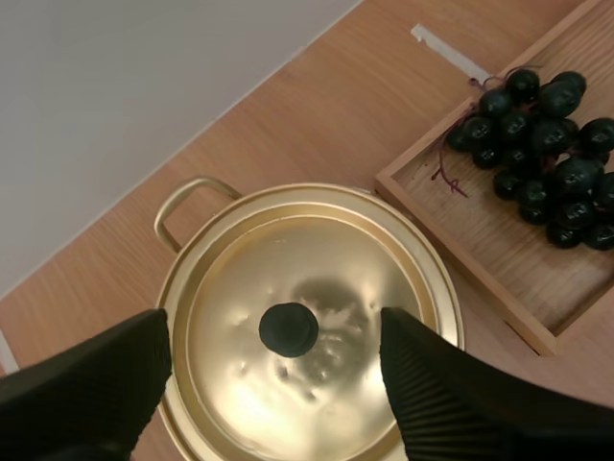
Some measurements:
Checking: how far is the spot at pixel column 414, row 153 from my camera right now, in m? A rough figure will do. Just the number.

0.27

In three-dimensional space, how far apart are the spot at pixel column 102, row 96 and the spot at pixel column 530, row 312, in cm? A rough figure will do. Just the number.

31

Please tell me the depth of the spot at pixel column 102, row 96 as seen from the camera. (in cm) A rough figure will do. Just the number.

25

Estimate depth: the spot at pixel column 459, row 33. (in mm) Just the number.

321

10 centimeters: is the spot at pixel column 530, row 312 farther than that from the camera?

Yes.

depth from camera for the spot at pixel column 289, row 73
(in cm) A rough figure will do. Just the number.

34

